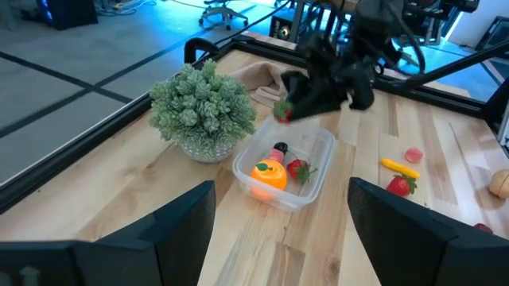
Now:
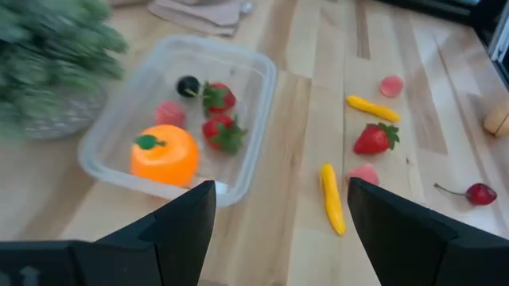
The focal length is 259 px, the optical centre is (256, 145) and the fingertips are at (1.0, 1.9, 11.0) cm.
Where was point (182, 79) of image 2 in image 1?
[277, 143]
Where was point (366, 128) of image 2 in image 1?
[393, 178]
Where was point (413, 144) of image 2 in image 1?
[430, 194]
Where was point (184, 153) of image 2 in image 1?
[281, 175]
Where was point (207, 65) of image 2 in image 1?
[289, 133]
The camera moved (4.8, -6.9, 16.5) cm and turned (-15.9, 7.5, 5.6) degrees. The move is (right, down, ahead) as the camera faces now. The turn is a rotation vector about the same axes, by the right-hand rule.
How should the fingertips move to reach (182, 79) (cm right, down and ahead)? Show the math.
In image 1: (277, 143)
Lens distortion: small
With the camera's turn undone = (277, 143) rotated by (15.9, -7.5, -5.6) degrees = (239, 69)
Disparity in x = 239 − 182 = 57 px
Pixels from centre = 239 − 256 = -17 px
Depth = (focal length × move right − pixels from centre × move ahead) / disparity = (259 × 4.8 − (-17) × 16.5) / 57 = (1243.2 − (-280.5)) / 57 = 1523.7 / 57 = 26.7 cm
Right of the camera = (x − centre x) × depth / focal length = (182 − 256) × 26.7 / 259 = -7.6 cm
Down from the camera = (y − centre y) × depth / focal length = (79 − 145) × 26.7 / 259 = -6.8 cm
From the fingertips = (right, down, depth) − fingertips = (-7.6, -6.8, 26.7) − (1.0, 1.9, 11.0) = (-8.6, -8.7, 15.7) cm
Would the fingertips close on that exact spot? no
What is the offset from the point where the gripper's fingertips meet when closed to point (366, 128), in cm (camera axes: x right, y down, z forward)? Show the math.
In image 1: (393, 178)
Lens distortion: small
With the camera's turn undone = (393, 178) rotated by (15.9, -7.5, -5.6) degrees = (352, 94)
Disparity in y = 94 − 128 = -34 px
Pixels from centre = 94 − 145 = -51 px
Depth = (focal length × move down − pixels from centre × move ahead) / disparity = (259 × (-6.9) − (-51) × 16.5) / (-34) = (-1787.1 − (-841.5)) / (-34) = -945.6 / (-34) = 27.8 cm
Right of the camera = (x − centre x) × depth / focal length = (366 − 256) × 27.8 / 259 = 11.8 cm
Down from the camera = (y − centre y) × depth / focal length = (128 − 145) × 27.8 / 259 = -1.8 cm
From the fingertips = (right, down, depth) − fingertips = (11.8, -1.8, 27.8) − (1.0, 1.9, 11.0) = (10.8, -3.7, 16.8) cm
Would the fingertips close on that exact spot? no
